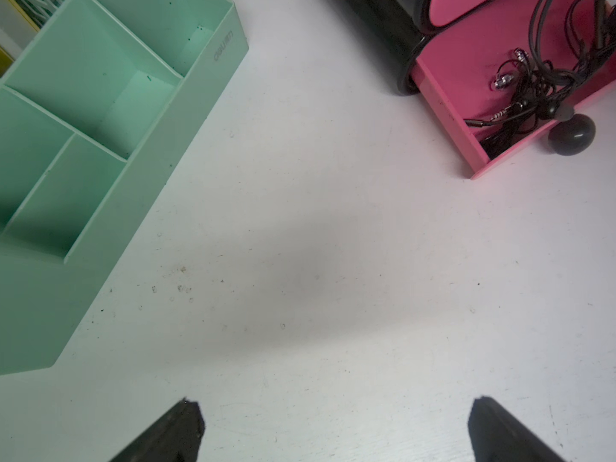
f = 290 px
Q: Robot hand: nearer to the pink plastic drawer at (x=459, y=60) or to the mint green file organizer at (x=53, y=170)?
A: mint green file organizer
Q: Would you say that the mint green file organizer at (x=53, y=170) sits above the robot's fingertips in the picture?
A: yes
